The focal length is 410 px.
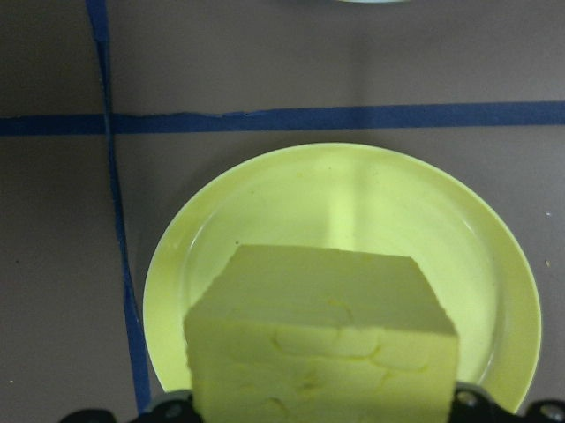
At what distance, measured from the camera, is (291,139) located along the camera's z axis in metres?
0.209

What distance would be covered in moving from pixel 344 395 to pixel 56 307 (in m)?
0.215

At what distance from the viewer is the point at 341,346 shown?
0.336 ft

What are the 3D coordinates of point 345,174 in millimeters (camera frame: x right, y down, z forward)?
(30, -19, 208)

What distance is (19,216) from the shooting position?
9.40 inches

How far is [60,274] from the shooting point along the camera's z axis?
0.803ft

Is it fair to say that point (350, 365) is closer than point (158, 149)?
Yes

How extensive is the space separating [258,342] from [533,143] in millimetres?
169

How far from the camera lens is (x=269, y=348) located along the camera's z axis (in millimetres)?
103

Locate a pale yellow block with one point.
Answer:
(322,335)

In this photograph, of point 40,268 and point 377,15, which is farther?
point 40,268

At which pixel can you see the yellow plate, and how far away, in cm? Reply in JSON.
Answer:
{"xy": [354, 203], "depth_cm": 21.2}

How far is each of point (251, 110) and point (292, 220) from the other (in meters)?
0.062

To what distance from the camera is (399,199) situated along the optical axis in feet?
0.682

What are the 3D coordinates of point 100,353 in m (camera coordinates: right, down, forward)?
(-0.116, 0.090, 0.255)

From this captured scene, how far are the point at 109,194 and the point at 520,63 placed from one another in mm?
223

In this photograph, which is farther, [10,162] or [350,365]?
[10,162]

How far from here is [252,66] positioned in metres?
0.203

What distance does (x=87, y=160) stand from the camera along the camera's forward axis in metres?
0.230
